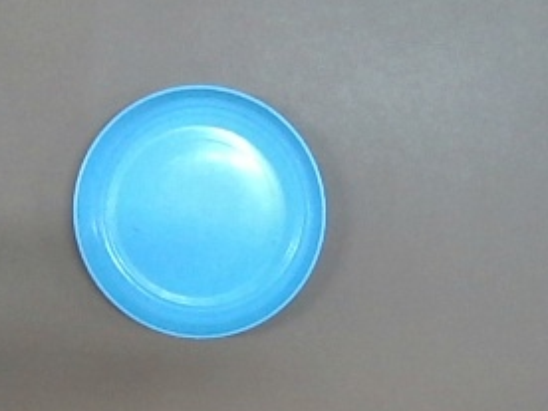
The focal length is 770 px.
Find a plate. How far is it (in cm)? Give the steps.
Location: (201, 205)
Edges: (74, 211), (324, 211)
Size in pixels = 324 - 74 = 250 px
Physical size ~ 19.5 cm
Depth = focal length * physical size / size in pixels = 770 * 19.5 / 250 = 60.1 cm
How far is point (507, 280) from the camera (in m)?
0.620
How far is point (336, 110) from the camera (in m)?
0.597
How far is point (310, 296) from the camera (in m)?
0.627
